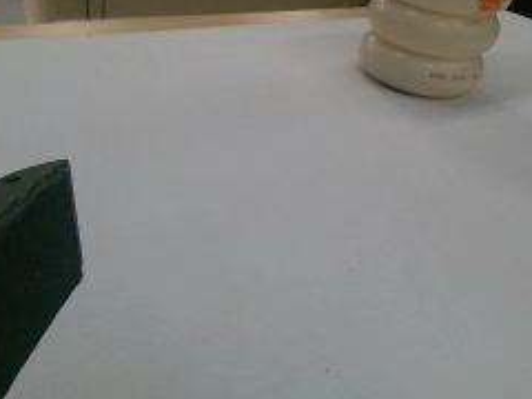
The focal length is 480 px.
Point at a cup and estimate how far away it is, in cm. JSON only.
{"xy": [437, 23], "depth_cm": 34.9}
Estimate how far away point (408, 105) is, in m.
0.367
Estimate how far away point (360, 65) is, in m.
0.428
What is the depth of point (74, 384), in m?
0.150
